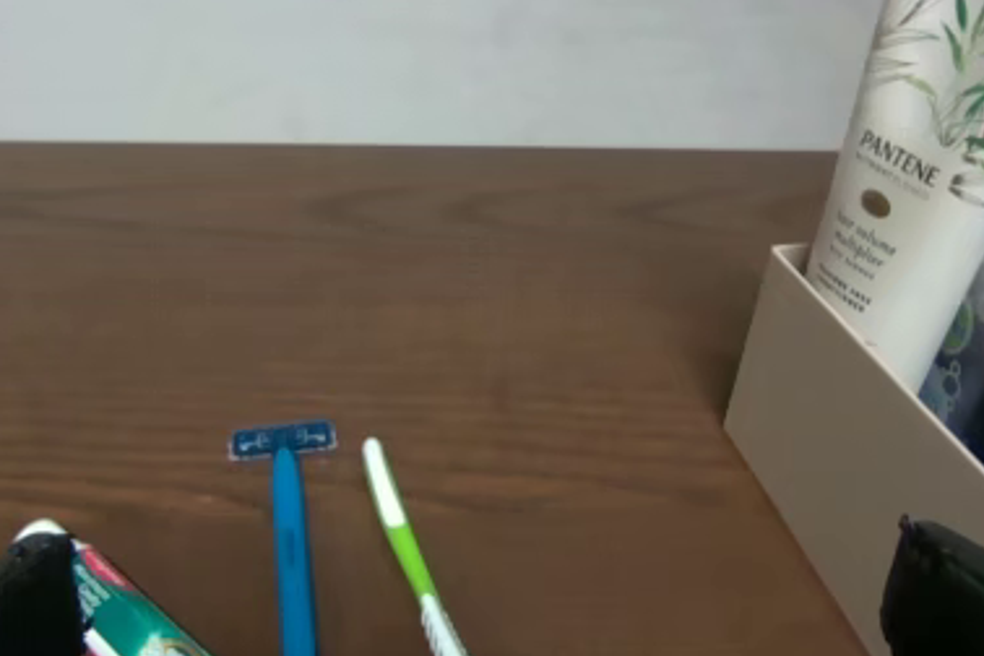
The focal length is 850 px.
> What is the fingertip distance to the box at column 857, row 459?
About 22.3 centimetres.
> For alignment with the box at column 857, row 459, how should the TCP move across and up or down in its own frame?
Right: 12.8 centimetres, down: 10.3 centimetres.
